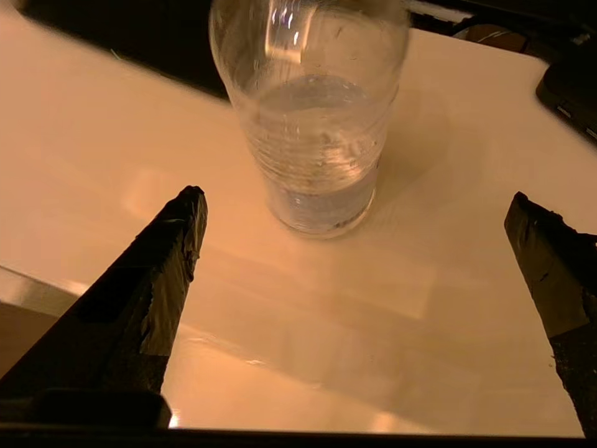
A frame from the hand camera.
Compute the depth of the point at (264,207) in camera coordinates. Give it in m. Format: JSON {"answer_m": 0.255}
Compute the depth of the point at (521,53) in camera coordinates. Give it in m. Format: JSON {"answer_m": 0.292}
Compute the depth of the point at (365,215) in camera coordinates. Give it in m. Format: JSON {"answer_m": 0.248}
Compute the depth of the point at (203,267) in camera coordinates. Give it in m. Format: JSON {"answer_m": 0.244}
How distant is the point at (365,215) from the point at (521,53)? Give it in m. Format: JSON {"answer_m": 0.182}
